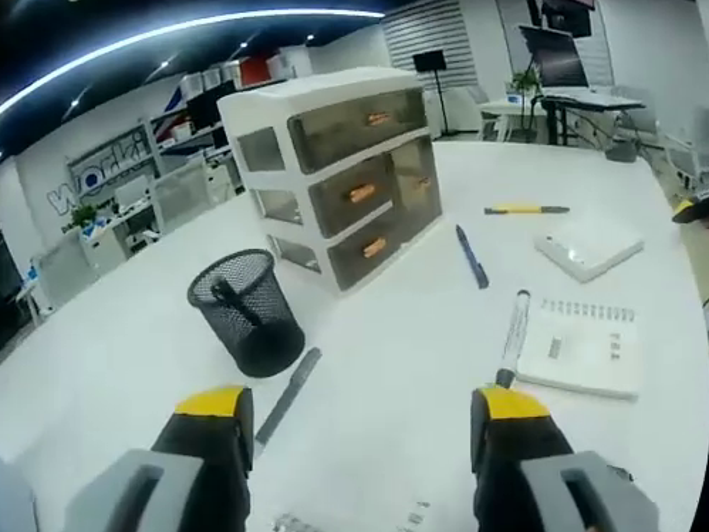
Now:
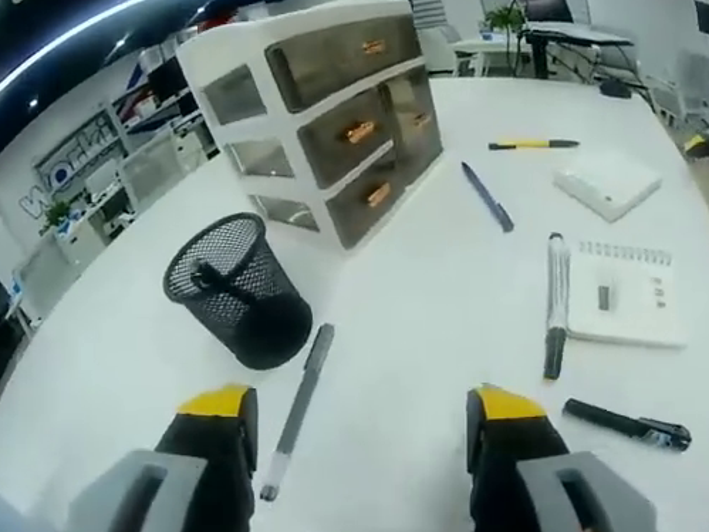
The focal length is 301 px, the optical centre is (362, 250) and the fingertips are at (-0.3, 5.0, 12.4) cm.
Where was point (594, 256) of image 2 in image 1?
[555, 312]
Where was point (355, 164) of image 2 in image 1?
[356, 219]
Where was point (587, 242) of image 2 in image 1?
[550, 300]
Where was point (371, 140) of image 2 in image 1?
[372, 200]
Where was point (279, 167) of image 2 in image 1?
[292, 215]
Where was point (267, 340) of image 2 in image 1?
[264, 355]
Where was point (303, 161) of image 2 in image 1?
[311, 213]
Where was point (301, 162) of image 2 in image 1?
[310, 214]
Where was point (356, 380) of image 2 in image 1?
[331, 394]
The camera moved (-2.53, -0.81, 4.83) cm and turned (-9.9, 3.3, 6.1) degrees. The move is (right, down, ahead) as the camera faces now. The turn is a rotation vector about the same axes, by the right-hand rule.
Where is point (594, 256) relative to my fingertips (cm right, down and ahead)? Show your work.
Match in image 1: (555, 312)
Lens distortion: too large to triangulate
Estimated depth ≈ 18.7 cm
Right of the camera ≈ 18.5 cm
Down from the camera ≈ 0.5 cm
Offset = (right, down, depth) − fingertips = (18.5, 0.5, 18.7) − (-0.3, 5.0, 12.4) = (18.8, -4.5, 6.3) cm
Would the fingertips close on that exact spot? no
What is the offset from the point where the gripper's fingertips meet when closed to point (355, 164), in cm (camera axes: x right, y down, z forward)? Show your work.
Match in image 1: (356, 219)
Lens distortion: small
Corrected for the turn = (356, 219) rotated by (9.9, -3.3, -6.1) degrees = (332, 167)
Disparity in x = 332 − 355 = -23 px
Pixels from centre = 332 − 362 = -30 px
Depth = (focal length × move right − pixels from centre × move ahead) / disparity = (301 × (-2.53) − (-30) × 4.83) / (-23) = (-761.53 − (-144.9)) / (-23) = -616.63 / (-23) = 26.8 cm
Right of the camera ≈ -0.6 cm
Down from the camera ≈ -7.9 cm
Offset = (right, down, depth) − fingertips = (-0.6, -7.9, 26.8) − (-0.3, 5.0, 12.4) = (-0.3, -12.9, 14.4) cm
Would the fingertips close on that exact spot? no
